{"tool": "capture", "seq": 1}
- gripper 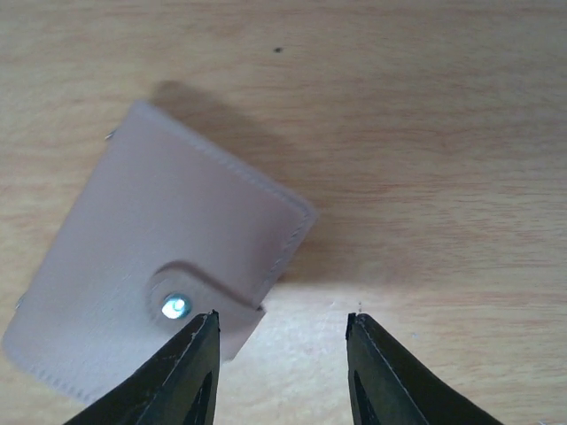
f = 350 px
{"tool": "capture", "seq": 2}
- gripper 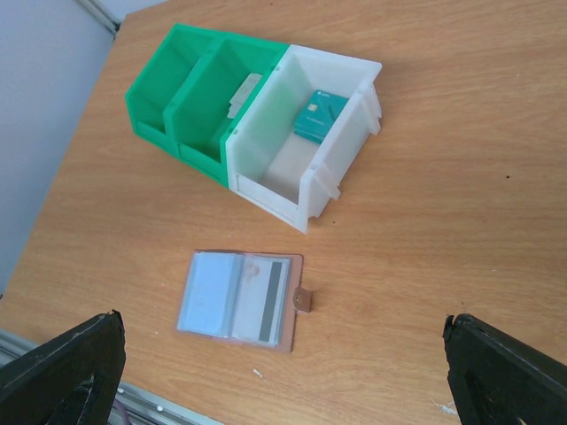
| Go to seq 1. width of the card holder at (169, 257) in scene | 7.8 centimeters |
